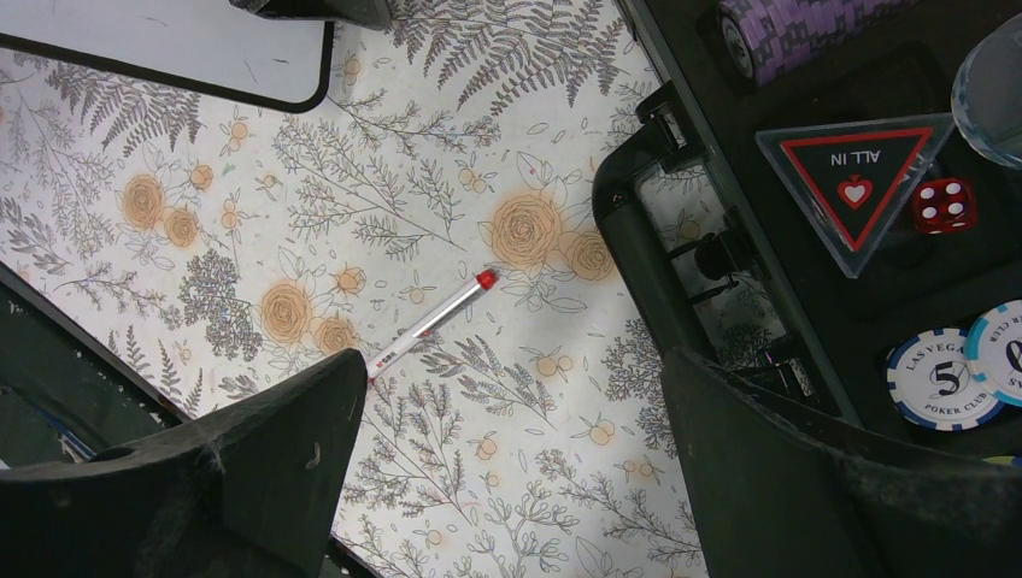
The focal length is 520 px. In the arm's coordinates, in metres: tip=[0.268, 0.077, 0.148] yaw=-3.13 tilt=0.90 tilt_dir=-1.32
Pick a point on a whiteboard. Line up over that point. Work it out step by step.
Whiteboard: at (200, 41)
Where the gripper would land: (590, 326)
Offset right in the picture ≈ -0.262 m
Offset up in the picture ≈ 0.189 m
Picture right, in the arm's axes = (cos(yaw), sin(yaw)) = (cos(-3.13), sin(-3.13)) = (-1.000, -0.012)
Picture up, in the arm's axes = (-sin(yaw), cos(yaw)) = (0.012, -1.000)
Move = offset right × picture right + offset up × picture up = -0.262 × (-1.000, -0.012) + 0.189 × (0.012, -1.000) = (0.264, -0.186) m
New position = tip + move = (0.268, 0.077) + (0.264, -0.186) = (0.532, -0.109) m
Distance to move = √(0.264² + (-0.186)²) = 0.323 m
Already lined up (within 0.02 m)? 0.323 ≥ 0.02, so no
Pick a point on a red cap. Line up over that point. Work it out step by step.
Red cap: at (487, 277)
Where the gripper would land: (590, 326)
Offset right in the picture ≈ -0.058 m
Offset up in the picture ≈ 0.028 m
Picture right, in the arm's axes = (cos(yaw), sin(yaw)) = (cos(-3.13), sin(-3.13)) = (-1.000, -0.012)
Picture up, in the arm's axes = (-sin(yaw), cos(yaw)) = (0.012, -1.000)
Move = offset right × picture right + offset up × picture up = -0.058 × (-1.000, -0.012) + 0.028 × (0.012, -1.000) = (0.058, -0.027) m
New position = tip + move = (0.268, 0.077) + (0.058, -0.027) = (0.326, 0.050) m
Distance to move = √(0.058² + (-0.027)²) = 0.064 m
Already lined up (within 0.02 m)? 0.064 ≥ 0.02, so no
